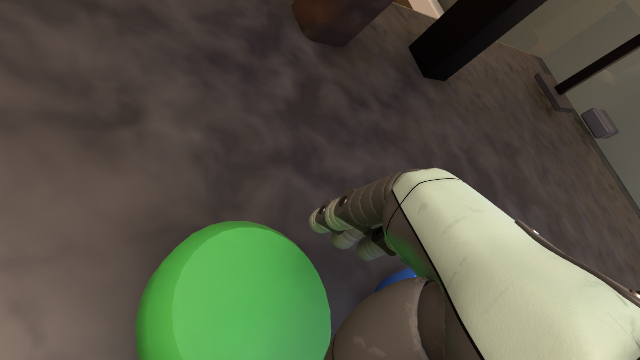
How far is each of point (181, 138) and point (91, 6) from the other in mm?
103

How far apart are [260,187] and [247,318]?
98 mm

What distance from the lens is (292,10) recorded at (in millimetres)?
383

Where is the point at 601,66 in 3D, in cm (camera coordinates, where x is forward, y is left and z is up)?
(67.7, -48.9, 19.7)

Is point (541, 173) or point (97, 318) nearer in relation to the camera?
point (97, 318)

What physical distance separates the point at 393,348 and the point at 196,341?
104mm

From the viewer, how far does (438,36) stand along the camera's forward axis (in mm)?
470

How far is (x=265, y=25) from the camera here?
346 millimetres

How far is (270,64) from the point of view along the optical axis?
325 millimetres

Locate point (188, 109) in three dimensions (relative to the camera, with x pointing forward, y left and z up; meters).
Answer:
(0.254, 0.086, 0.046)

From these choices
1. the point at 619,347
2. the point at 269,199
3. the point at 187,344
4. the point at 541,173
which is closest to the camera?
the point at 619,347

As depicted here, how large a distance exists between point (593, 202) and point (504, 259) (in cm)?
71.2

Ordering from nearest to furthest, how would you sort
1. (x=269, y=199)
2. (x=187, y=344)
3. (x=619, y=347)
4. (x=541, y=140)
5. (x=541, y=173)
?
(x=619, y=347) → (x=187, y=344) → (x=269, y=199) → (x=541, y=173) → (x=541, y=140)

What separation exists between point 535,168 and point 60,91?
584mm

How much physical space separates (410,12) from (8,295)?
0.565 metres

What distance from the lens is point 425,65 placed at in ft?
1.595

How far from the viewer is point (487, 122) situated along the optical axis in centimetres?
54.6

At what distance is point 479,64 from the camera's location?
642 mm

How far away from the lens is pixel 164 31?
0.897 ft

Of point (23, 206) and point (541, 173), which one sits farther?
point (541, 173)

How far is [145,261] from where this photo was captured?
7.70 inches

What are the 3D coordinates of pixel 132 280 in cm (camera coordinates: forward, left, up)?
(18.8, 9.1, -4.9)

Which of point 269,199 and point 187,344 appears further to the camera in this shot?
point 269,199
